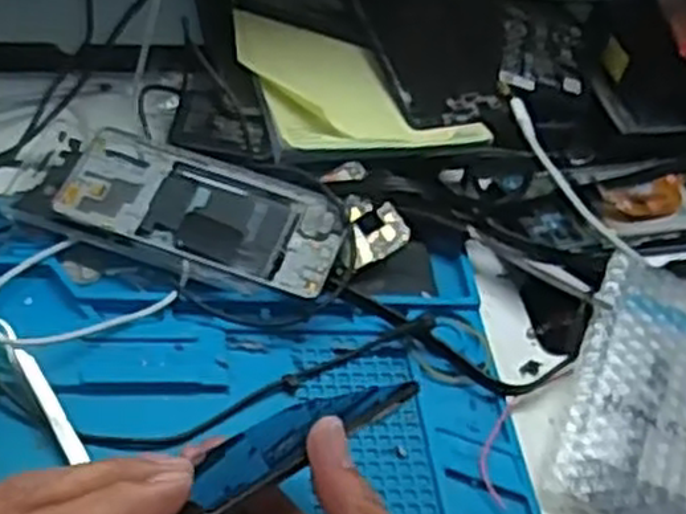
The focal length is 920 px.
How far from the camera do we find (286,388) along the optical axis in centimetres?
49.7

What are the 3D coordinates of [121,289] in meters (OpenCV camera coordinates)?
(-0.129, 0.018, 0.525)

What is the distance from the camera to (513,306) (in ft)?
1.925

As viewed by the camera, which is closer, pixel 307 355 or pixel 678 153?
pixel 307 355

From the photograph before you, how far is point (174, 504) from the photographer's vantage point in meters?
0.281

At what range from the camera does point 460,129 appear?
2.022 ft

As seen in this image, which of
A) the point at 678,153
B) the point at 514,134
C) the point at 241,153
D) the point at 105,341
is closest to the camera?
the point at 105,341

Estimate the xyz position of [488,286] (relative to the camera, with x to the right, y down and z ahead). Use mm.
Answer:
(88, 20, 595)

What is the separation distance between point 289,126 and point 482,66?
0.157 meters

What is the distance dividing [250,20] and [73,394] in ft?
0.970

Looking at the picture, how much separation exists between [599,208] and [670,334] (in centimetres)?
9.6

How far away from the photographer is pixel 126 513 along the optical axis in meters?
0.272

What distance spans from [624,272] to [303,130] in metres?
0.208

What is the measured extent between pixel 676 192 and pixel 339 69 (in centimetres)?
23.7

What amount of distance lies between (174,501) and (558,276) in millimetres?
339

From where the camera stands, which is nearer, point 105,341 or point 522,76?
point 105,341

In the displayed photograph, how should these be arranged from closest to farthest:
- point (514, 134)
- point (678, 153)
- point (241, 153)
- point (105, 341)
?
1. point (105, 341)
2. point (241, 153)
3. point (514, 134)
4. point (678, 153)

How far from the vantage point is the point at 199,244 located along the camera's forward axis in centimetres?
53.7

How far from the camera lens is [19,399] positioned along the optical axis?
1.475ft

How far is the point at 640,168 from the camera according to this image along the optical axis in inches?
26.46

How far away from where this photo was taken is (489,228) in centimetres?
59.1

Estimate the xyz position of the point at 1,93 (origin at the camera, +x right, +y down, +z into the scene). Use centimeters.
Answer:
(-23.8, -11.5, 63.3)

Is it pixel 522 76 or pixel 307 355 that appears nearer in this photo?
pixel 307 355
